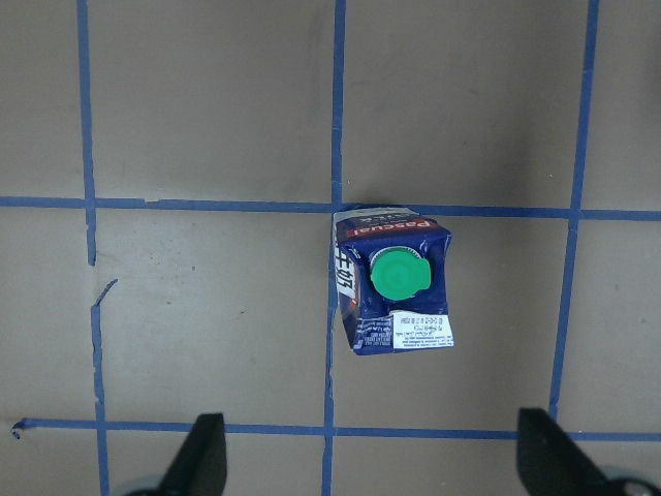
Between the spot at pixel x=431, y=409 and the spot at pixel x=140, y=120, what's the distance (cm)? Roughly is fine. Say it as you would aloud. forty-two centimetres
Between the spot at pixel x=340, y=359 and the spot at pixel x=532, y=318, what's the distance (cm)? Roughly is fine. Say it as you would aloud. twenty-one centimetres
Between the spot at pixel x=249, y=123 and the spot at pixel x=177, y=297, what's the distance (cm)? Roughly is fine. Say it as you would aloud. nineteen centimetres
